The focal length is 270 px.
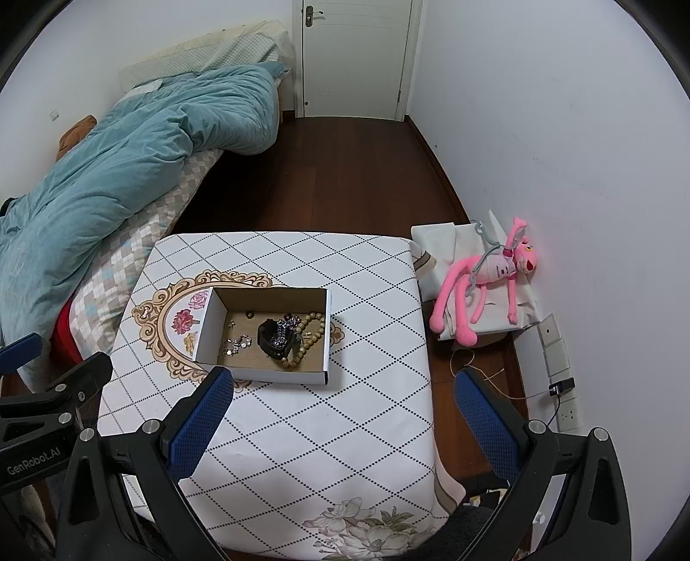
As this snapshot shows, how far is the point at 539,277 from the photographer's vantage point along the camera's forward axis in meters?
0.66

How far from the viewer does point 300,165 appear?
1.44 m

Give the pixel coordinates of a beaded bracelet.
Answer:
(308, 335)

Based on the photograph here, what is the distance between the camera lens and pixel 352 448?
0.32m

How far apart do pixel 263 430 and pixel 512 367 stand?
0.84 metres

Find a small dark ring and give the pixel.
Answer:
(248, 314)

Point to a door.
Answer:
(354, 56)

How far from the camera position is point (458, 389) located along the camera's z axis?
102 mm

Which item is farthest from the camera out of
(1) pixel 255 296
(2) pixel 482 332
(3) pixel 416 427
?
(2) pixel 482 332

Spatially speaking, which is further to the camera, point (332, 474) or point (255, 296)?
point (255, 296)

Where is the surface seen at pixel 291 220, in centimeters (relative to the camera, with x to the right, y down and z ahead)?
(-23.7, -33.5, 117.9)

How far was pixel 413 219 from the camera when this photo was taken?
122.7 cm

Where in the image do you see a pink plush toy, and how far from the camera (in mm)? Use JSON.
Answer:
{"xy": [487, 281], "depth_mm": 757}

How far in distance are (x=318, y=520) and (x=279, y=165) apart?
64.36 inches

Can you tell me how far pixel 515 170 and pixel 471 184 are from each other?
35.5cm

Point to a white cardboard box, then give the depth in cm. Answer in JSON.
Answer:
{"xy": [268, 374], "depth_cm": 32.5}

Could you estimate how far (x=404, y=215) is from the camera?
1.24 metres

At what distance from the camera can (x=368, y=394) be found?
1.188 ft

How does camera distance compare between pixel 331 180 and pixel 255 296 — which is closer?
pixel 255 296

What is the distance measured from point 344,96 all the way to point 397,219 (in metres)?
1.39

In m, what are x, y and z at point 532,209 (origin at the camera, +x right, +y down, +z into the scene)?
(0.602, -0.266, 0.661)

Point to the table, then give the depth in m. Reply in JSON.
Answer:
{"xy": [328, 432], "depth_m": 0.330}

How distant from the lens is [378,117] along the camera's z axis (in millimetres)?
1923
